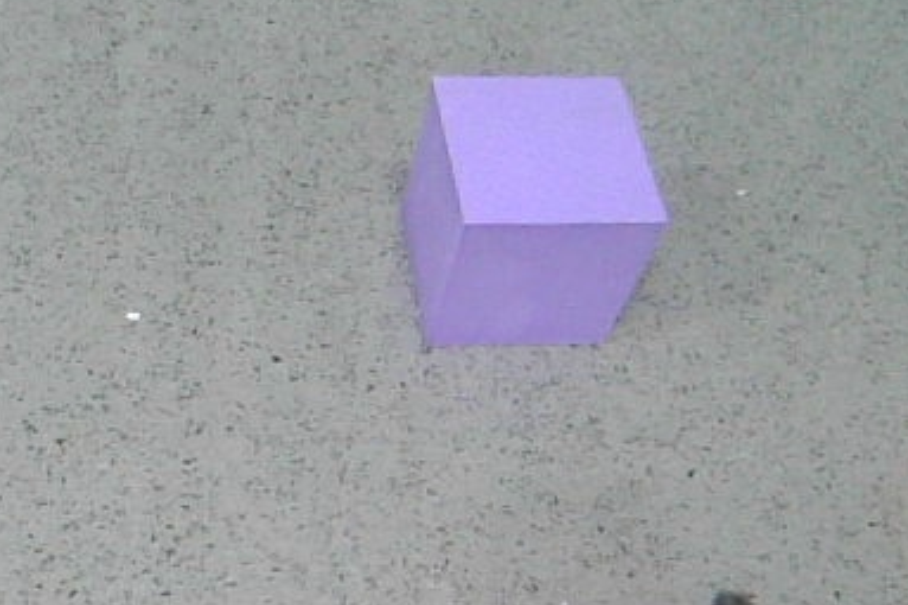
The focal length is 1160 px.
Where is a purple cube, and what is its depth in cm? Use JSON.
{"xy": [534, 205], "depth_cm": 33.7}
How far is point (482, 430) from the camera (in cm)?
36.5
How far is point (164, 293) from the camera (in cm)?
38.3
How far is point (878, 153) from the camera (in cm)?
44.9
